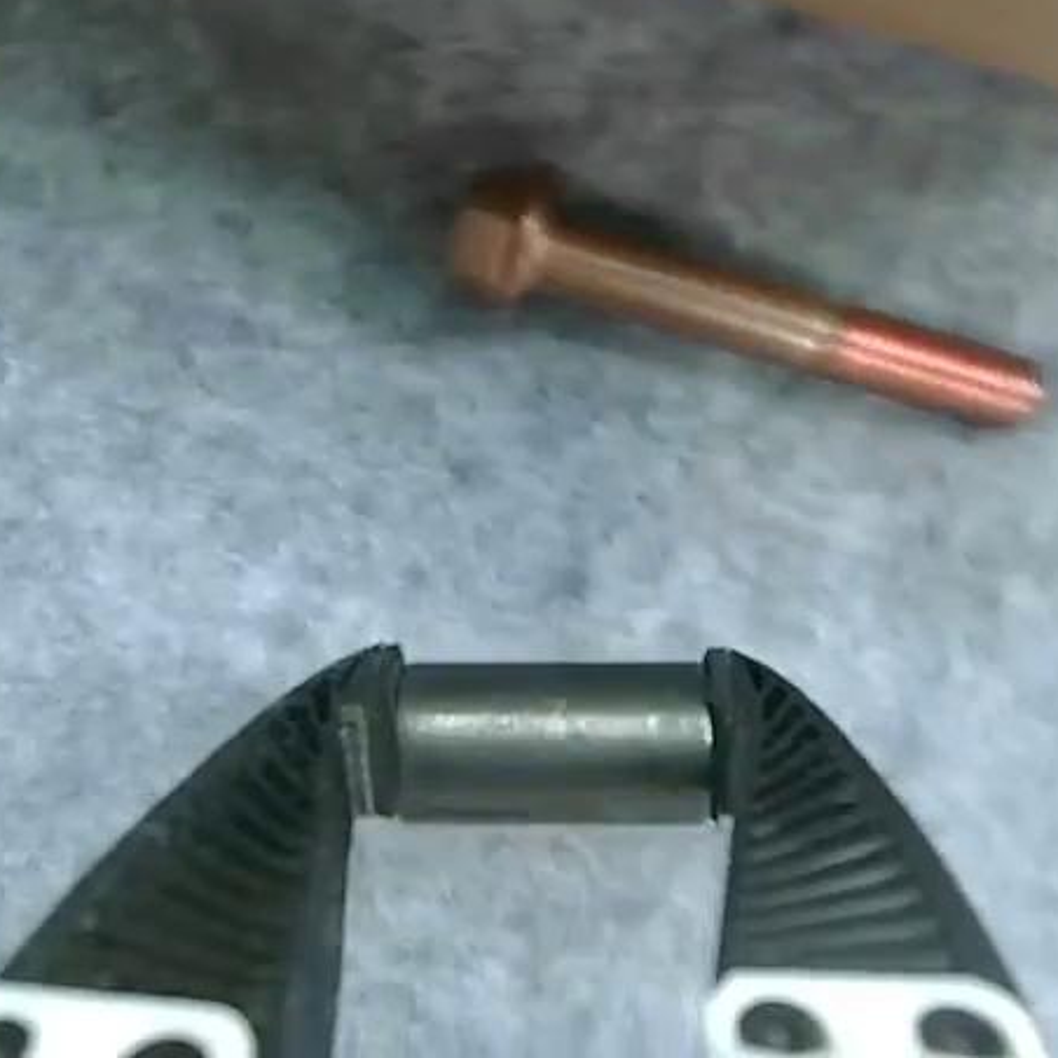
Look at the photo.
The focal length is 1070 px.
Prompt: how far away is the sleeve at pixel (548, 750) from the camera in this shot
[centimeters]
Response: 10.9 centimeters.

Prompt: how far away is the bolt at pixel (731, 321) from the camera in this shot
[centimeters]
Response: 12.7 centimeters.

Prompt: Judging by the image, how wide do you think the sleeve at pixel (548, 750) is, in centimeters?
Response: 1.6 centimeters.

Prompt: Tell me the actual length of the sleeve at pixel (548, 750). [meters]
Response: 0.032 meters.

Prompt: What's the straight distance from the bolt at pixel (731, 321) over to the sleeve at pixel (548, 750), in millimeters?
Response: 54 millimeters.

